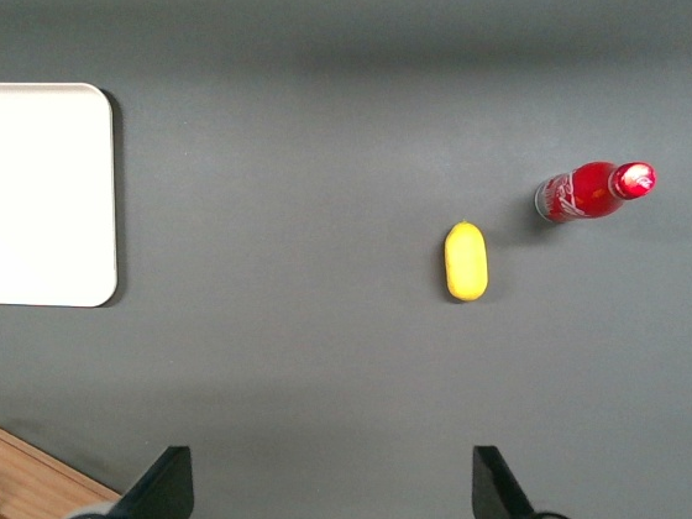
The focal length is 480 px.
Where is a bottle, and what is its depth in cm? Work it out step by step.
Pixel: (591, 192)
Opposite edges: (585, 164), (605, 215)
Apparent span = √((605 − 585)² + (215 − 164)²) = 55 px
Actual span ≈ 5.0 cm
Distance from the camera = focal length × actual span ÷ apparent span = 480 × 5.0 ÷ 55 = 43.6 cm
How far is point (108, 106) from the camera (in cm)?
55.3
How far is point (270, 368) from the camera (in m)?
0.577
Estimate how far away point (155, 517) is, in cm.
11.5
